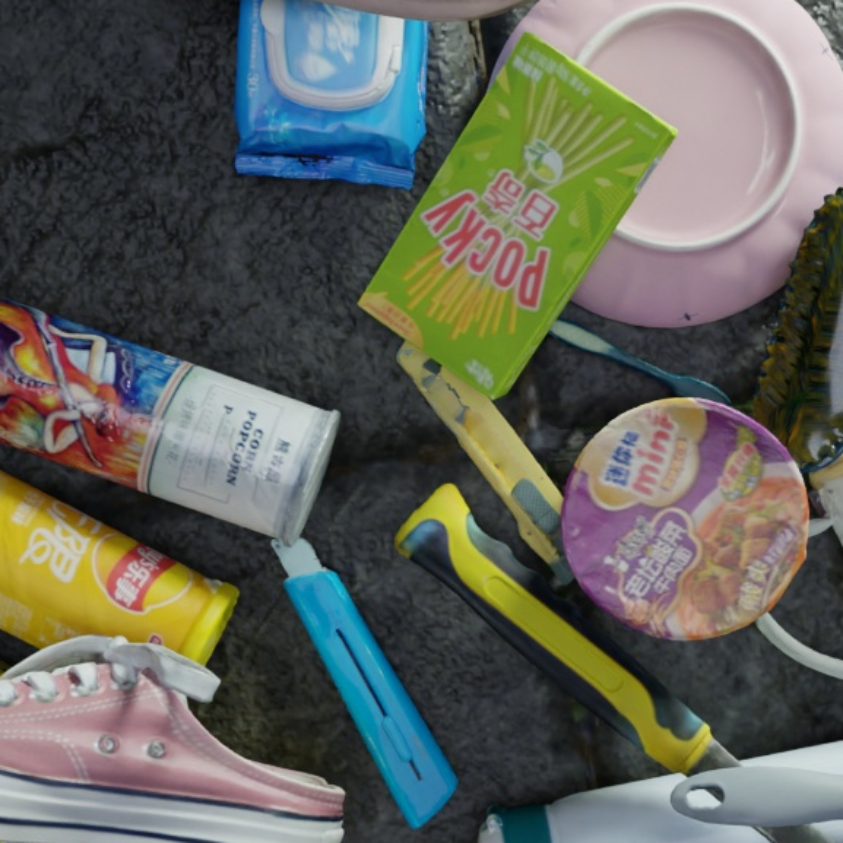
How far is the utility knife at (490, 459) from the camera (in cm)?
69.1
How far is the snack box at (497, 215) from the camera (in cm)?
64.8
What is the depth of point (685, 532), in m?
0.599
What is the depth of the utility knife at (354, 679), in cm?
68.9
